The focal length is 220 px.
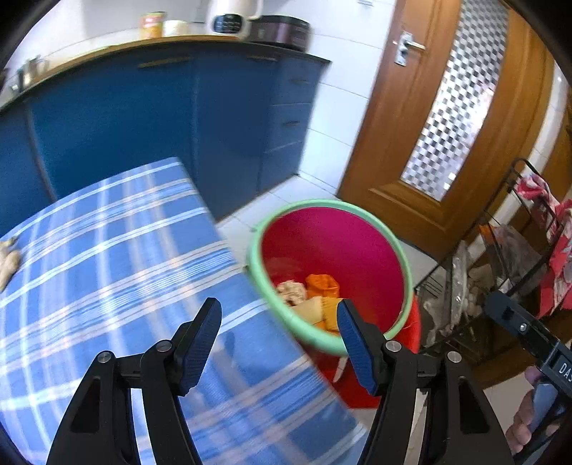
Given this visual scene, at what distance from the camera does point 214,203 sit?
905 millimetres

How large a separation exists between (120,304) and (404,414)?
234 mm

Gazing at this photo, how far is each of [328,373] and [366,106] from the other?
1150 mm

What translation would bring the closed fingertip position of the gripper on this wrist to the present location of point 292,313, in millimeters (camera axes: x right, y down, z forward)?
(11, 33, 79)

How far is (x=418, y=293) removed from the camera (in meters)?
0.827

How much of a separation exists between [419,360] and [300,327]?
14.7 centimetres

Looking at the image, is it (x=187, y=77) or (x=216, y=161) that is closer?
(x=187, y=77)

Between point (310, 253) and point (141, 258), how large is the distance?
0.308 metres

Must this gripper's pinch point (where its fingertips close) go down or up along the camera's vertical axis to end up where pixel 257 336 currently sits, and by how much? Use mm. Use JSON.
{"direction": "down", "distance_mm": 46}

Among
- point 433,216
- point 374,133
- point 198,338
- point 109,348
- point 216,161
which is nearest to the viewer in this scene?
point 198,338

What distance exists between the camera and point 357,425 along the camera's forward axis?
135mm

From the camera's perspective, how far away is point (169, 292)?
0.193 m

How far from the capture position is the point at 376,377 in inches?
2.40

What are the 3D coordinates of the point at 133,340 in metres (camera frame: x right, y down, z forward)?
(-0.133, 0.086, 0.153)

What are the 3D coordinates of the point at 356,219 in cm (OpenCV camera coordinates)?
(13.0, -4.4, 36.5)

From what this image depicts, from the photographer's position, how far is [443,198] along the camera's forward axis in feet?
2.850

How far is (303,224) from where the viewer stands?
37.3 centimetres

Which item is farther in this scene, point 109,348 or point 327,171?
point 327,171

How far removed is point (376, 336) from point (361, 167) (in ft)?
3.541

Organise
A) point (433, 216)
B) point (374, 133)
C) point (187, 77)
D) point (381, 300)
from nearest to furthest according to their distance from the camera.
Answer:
point (381, 300) → point (187, 77) → point (374, 133) → point (433, 216)

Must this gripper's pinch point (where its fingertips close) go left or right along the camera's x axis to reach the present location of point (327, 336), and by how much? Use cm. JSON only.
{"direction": "right", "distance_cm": 4.6}

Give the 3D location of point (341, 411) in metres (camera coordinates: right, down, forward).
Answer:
(0.052, 0.143, 0.144)

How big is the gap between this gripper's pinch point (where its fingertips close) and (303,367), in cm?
8.3

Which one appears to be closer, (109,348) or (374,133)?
(109,348)

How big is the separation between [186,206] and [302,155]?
1170 mm

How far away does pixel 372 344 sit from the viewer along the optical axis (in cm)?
7.6

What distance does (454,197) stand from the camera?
2.720 ft
